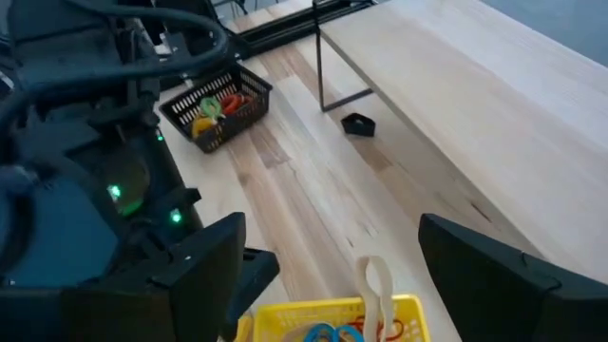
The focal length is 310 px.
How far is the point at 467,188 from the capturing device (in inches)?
9.77

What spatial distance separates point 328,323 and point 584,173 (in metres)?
0.254

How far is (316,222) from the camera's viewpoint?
40.0 cm

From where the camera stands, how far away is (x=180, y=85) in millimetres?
617

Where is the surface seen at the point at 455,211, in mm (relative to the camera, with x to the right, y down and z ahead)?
(191, 49, 387)

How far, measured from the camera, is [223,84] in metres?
0.551

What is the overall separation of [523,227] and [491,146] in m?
0.075

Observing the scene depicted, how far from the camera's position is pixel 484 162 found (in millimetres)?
251

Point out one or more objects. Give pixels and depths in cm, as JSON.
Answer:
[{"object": "yellow tray", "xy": [332, 318], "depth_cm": 30.4}]

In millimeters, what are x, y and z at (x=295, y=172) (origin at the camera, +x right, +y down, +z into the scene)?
(-12, 0, 452)

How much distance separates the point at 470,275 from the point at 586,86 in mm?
326

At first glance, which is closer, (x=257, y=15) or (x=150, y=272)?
(x=150, y=272)

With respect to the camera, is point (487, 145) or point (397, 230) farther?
point (397, 230)

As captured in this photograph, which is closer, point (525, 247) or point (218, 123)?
point (525, 247)

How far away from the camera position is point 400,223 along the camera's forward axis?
38.6 centimetres

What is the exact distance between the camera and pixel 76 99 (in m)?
0.169

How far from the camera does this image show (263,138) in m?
0.501
